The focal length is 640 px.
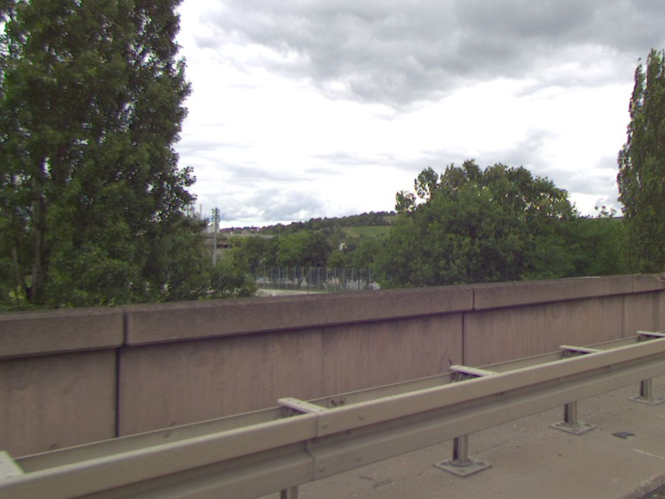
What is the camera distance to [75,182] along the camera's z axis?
13.4m

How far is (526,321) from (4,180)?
1196 centimetres

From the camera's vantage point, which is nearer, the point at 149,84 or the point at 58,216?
the point at 58,216

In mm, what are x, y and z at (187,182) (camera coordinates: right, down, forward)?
(-3543, -1601, 16083)

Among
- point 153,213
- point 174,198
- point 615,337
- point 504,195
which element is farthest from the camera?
point 504,195

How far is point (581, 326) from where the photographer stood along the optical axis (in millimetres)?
6810

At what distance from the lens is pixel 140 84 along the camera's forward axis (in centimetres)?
1593

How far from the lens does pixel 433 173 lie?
176 ft

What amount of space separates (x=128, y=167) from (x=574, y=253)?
37.6 meters

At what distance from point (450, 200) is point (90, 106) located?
104ft

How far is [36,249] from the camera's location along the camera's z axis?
1511 centimetres

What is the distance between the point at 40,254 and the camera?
50.6 feet

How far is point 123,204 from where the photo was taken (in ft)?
46.8

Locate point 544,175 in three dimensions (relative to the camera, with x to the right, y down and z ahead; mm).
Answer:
(18520, -6192, 54238)

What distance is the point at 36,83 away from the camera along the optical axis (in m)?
14.3

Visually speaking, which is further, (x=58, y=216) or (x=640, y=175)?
(x=640, y=175)

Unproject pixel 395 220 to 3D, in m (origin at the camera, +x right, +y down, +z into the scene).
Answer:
(4.79, -2.08, 47.32)

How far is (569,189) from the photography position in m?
51.0

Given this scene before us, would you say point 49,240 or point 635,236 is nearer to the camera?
point 49,240

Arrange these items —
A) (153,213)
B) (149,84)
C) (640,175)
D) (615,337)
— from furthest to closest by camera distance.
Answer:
1. (640,175)
2. (153,213)
3. (149,84)
4. (615,337)

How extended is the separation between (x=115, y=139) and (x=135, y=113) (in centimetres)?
100

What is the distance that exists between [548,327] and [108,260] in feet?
32.1

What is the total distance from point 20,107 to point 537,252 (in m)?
35.3
